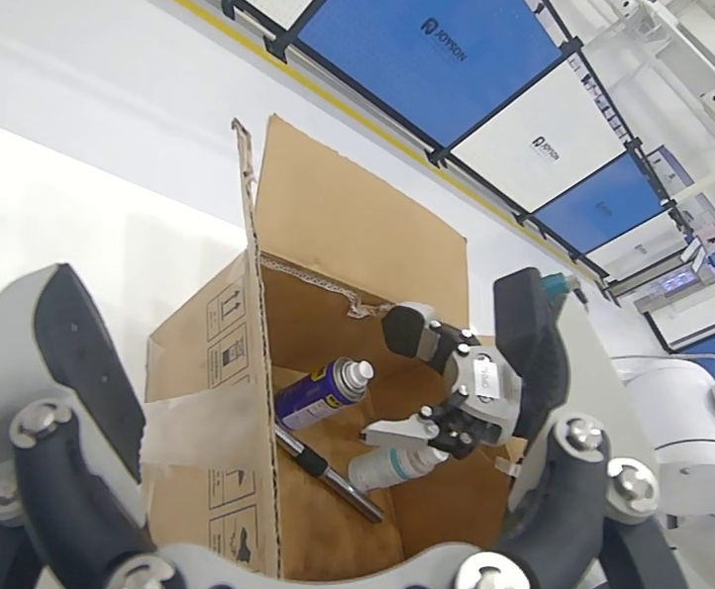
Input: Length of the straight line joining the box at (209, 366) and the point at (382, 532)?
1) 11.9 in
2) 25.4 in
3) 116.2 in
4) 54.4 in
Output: 1) 11.9 in
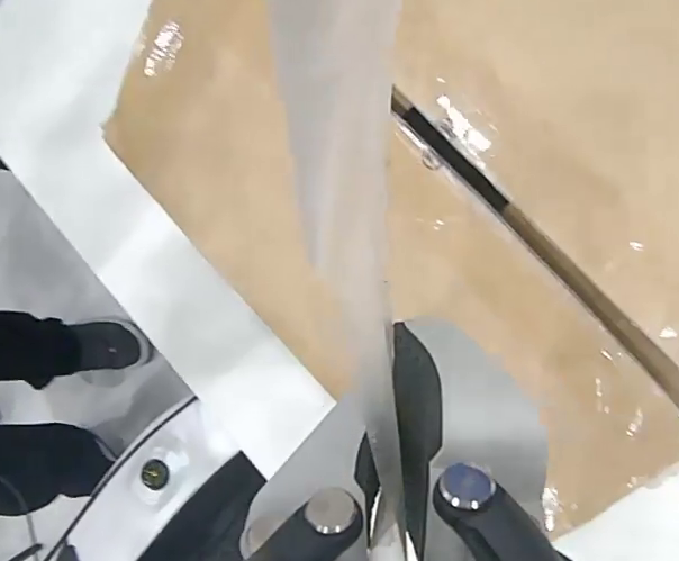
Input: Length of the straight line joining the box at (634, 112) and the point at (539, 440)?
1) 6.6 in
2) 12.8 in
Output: 1) 6.6 in
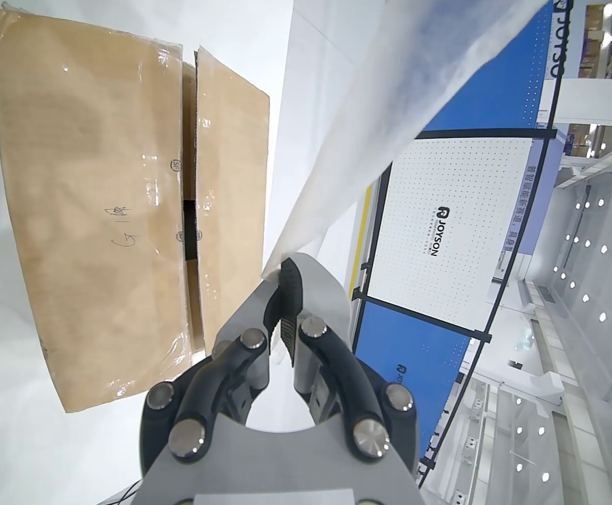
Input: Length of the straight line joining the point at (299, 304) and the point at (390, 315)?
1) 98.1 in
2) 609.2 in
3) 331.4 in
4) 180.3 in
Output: 1) 98.1 in
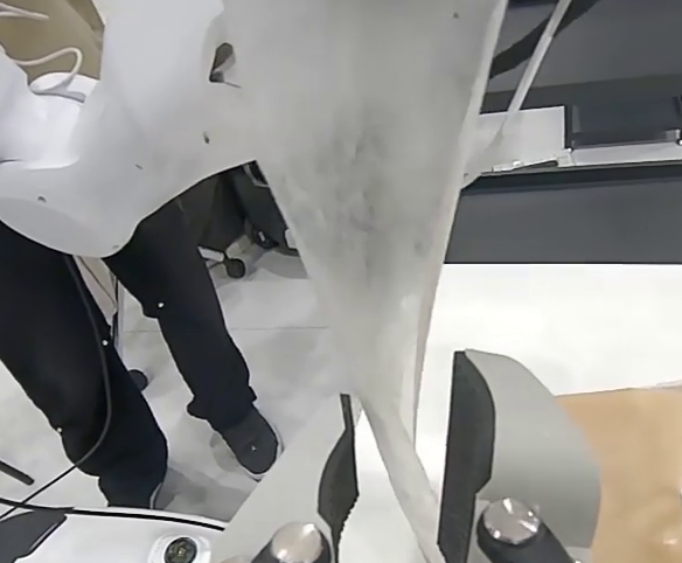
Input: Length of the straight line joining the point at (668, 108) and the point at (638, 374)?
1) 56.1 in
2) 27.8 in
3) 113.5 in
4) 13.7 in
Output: 1) 56.1 in
